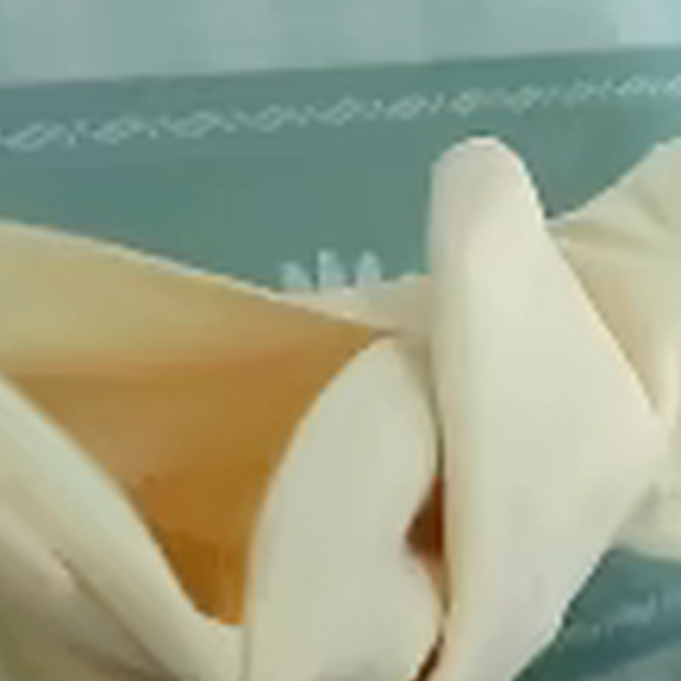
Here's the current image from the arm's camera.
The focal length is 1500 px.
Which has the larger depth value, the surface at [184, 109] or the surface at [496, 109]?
surface at [496, 109]
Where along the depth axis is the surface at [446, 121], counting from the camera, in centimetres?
64.8
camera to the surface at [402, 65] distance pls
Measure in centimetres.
64.0
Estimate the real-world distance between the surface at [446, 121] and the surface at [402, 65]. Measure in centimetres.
3.0
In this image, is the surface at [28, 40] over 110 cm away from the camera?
no
